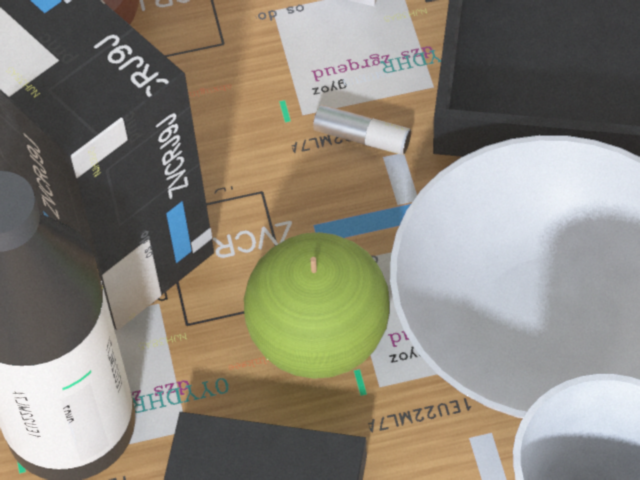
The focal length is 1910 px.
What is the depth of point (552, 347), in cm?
93.3
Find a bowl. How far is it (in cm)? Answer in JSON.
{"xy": [524, 269], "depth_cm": 95.7}
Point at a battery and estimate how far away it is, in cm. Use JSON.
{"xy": [362, 129], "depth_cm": 99.5}
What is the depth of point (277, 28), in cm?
104.9
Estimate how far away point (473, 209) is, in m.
0.955
